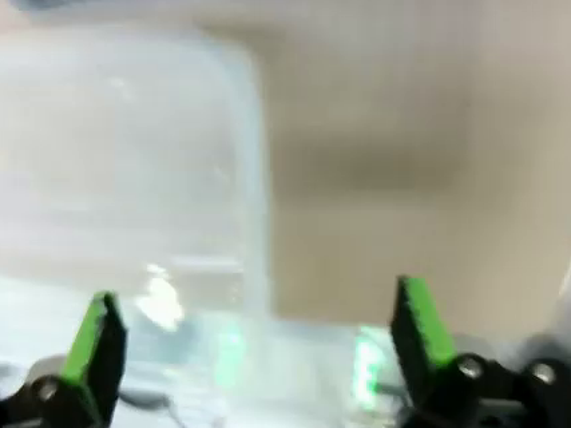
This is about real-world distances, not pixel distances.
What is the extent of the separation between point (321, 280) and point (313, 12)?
0.179m

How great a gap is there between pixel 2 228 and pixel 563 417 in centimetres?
40.4

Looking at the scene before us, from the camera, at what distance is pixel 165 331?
385 mm

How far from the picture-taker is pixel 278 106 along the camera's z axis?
283 mm

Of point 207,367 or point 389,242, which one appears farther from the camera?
point 207,367

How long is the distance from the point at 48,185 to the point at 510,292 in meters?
0.348

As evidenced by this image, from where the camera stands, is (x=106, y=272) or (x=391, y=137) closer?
(x=391, y=137)

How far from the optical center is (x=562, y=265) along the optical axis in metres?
0.310

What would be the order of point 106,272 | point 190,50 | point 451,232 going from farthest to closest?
point 106,272, point 451,232, point 190,50

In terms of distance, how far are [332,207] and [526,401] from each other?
22.0cm

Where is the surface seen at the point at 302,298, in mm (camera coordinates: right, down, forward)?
(13, 61, 349)

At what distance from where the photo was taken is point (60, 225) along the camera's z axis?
347mm

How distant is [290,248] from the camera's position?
329 mm

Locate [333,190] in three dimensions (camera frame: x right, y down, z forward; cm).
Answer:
(3.0, -1.4, 30.5)

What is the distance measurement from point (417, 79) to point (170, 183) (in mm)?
171

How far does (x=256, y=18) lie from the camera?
26.0 centimetres

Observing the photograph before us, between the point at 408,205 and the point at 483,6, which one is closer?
the point at 483,6

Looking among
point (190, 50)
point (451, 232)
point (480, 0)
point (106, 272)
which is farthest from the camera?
point (106, 272)

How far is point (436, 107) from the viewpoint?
271mm

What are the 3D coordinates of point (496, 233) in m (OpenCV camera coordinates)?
(0.141, 0.014, 0.305)

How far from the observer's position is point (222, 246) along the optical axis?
0.336 meters

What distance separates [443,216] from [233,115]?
0.484ft

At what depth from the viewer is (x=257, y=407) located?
41.4cm
